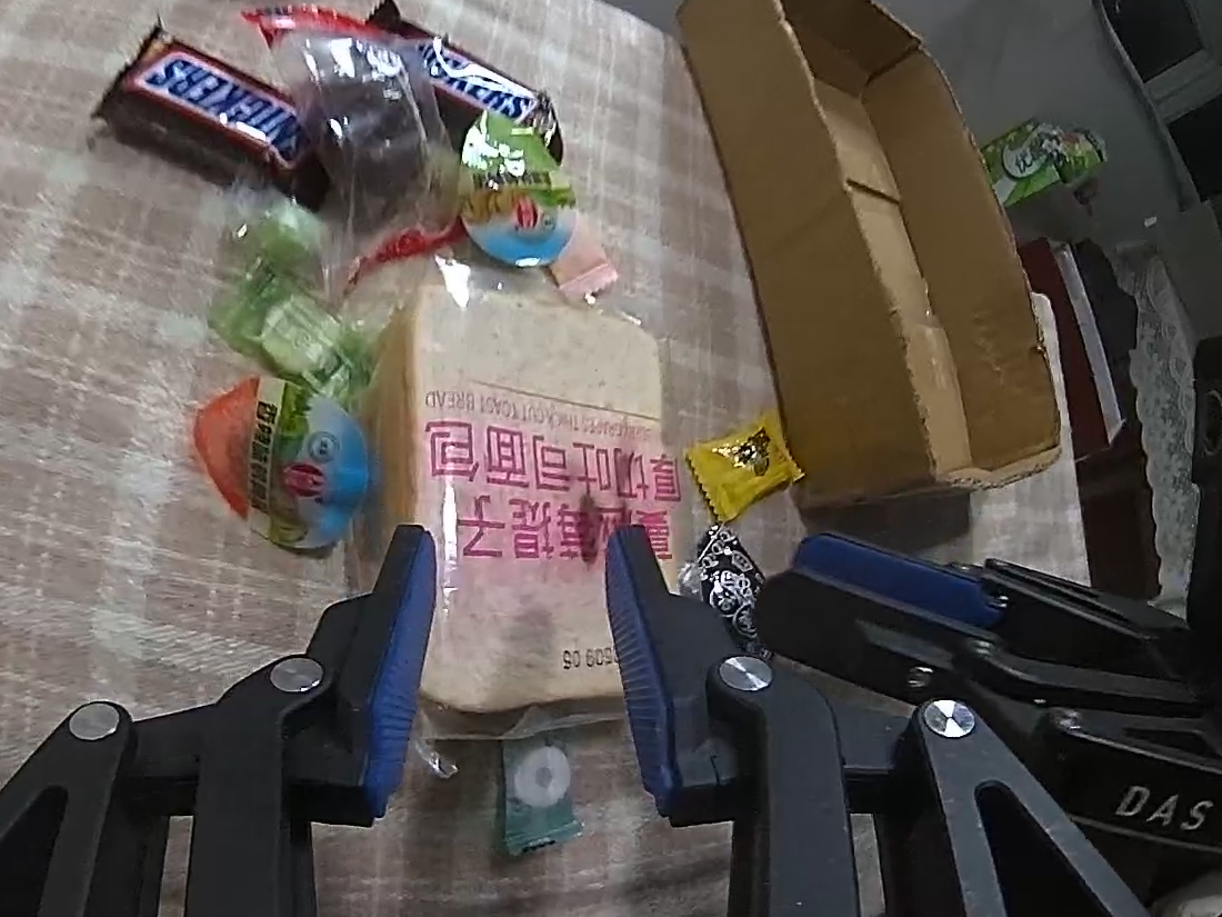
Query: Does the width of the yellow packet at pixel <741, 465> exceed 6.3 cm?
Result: No
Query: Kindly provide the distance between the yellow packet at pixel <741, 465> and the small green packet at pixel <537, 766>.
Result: They're about 12.2 cm apart.
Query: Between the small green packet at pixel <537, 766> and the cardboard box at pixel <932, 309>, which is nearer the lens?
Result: The small green packet, it seems.
